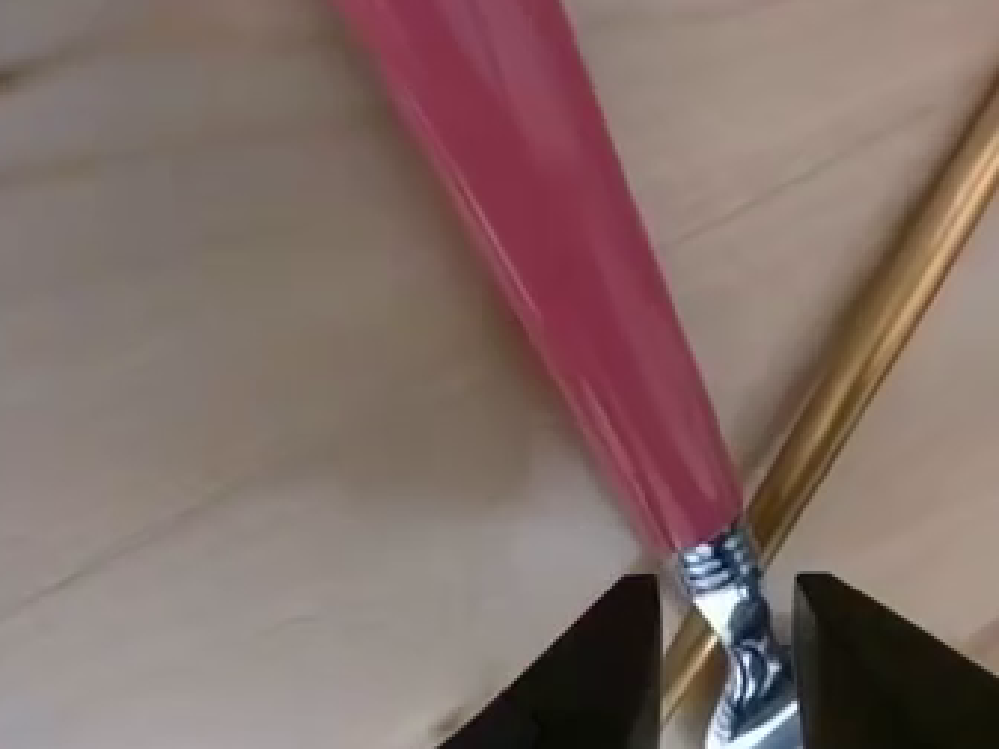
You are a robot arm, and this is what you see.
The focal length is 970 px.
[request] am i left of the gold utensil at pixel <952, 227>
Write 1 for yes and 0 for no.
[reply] 1
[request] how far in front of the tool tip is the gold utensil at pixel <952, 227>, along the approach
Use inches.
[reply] 1.1 inches along the approach axis.
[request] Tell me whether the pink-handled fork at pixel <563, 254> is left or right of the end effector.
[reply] Hmm, left.
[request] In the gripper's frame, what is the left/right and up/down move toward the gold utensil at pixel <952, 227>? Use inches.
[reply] Move the gripper 1.2 inches to the right and 1.5 inches up.
